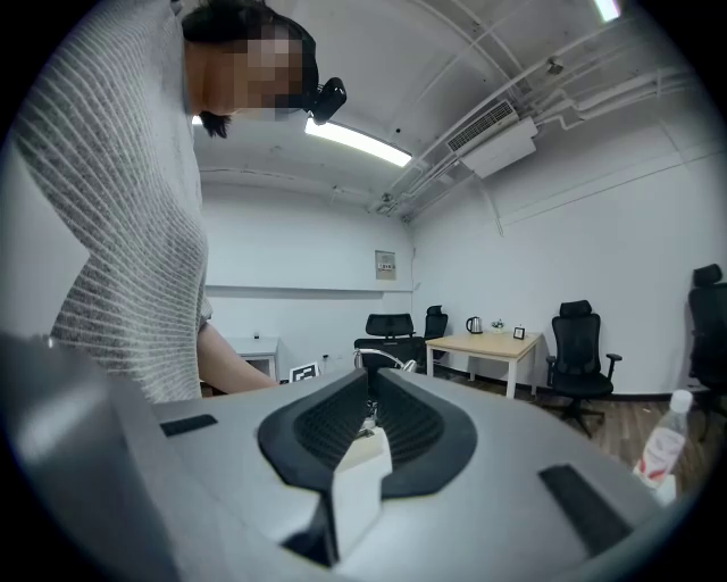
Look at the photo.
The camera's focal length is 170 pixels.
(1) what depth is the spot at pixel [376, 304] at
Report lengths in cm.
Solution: The spot at pixel [376, 304] is at a depth of 329.5 cm.
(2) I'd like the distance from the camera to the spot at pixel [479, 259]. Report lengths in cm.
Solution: The spot at pixel [479, 259] lies at roughly 230.9 cm from the camera.
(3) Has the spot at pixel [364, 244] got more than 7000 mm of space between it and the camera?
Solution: no
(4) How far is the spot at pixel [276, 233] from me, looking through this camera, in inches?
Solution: The depth of the spot at pixel [276, 233] is 99.8 in.
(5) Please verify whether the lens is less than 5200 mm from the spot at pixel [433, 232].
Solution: yes
